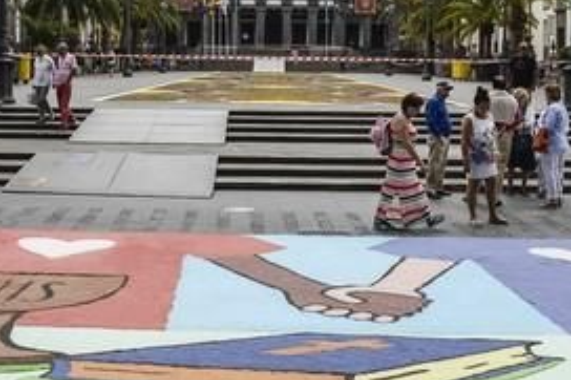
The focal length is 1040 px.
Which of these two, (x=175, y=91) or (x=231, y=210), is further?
(x=175, y=91)

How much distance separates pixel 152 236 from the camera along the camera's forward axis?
1138cm

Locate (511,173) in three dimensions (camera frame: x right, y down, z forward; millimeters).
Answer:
(3346, -257, 15527)

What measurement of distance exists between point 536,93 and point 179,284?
25.3 meters

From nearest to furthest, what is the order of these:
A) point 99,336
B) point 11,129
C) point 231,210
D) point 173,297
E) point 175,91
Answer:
point 99,336
point 173,297
point 231,210
point 11,129
point 175,91

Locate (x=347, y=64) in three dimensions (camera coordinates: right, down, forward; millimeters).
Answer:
(3979, -8121, 66606)

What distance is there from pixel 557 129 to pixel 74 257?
7.06m

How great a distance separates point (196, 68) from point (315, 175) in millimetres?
47900

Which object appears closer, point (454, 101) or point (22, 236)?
point (22, 236)

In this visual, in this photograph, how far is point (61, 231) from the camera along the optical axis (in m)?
11.6

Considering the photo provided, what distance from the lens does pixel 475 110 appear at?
41.5ft

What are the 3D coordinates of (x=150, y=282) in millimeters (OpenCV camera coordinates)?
(-1179, 800, 9053)

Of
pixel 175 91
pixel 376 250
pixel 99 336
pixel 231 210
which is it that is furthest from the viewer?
pixel 175 91

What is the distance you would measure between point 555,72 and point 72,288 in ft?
86.9

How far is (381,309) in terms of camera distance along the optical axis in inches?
326

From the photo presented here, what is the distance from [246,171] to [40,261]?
6.88 m

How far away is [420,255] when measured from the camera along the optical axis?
10.7 meters

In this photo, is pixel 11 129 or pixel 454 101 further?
pixel 454 101

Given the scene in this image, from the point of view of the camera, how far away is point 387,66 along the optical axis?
58.1m

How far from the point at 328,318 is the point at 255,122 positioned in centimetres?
1367

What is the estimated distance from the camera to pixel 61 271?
30.8 feet

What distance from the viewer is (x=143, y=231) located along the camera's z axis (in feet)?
38.5

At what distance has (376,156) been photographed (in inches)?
697
